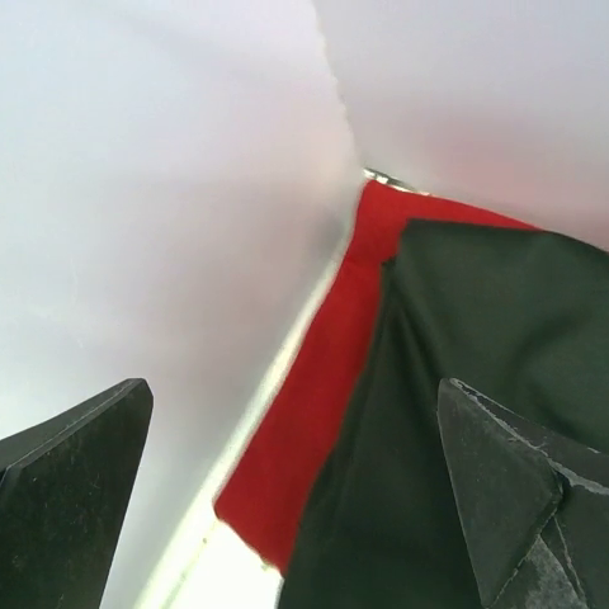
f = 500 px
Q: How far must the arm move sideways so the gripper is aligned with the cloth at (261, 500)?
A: 2.0 centimetres to the left.
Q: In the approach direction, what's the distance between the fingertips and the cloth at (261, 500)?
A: 1.1 centimetres.
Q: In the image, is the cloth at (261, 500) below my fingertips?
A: Yes.
